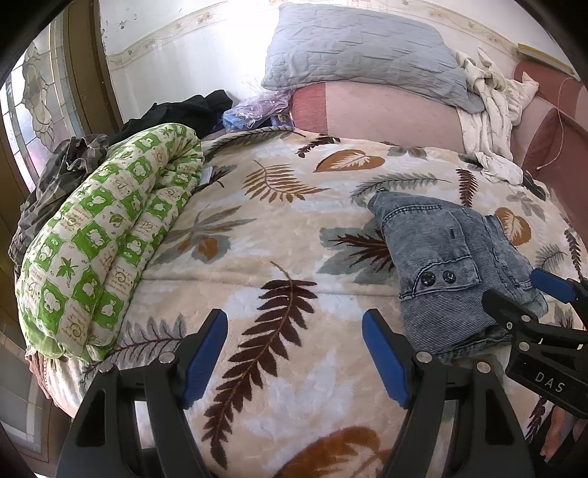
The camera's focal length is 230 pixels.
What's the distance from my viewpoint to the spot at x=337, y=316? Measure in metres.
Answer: 0.227 metres
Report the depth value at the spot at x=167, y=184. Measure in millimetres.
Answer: 354 millimetres
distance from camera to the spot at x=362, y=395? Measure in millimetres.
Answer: 167 millimetres
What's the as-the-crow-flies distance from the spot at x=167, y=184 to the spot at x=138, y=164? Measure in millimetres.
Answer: 90 millimetres
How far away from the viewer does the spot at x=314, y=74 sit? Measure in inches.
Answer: 18.5 inches
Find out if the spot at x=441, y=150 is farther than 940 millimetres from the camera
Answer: nope
